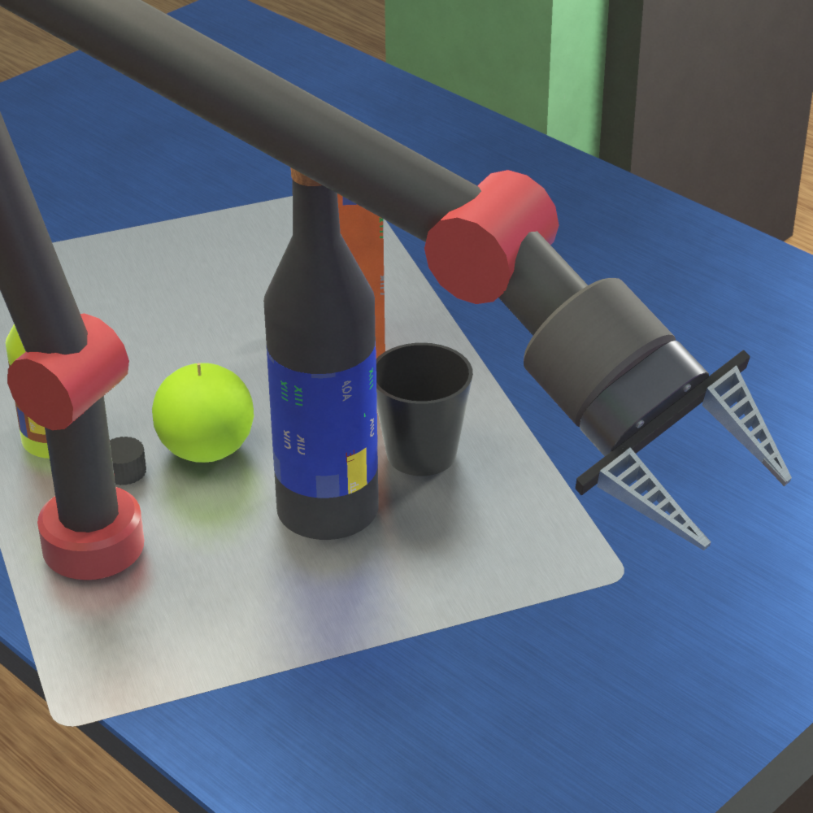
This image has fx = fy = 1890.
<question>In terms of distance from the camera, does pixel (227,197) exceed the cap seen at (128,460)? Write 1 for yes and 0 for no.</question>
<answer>1</answer>
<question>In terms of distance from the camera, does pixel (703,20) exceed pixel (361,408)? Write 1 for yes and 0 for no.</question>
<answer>1</answer>
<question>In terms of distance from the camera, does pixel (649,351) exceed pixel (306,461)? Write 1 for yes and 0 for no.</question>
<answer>0</answer>
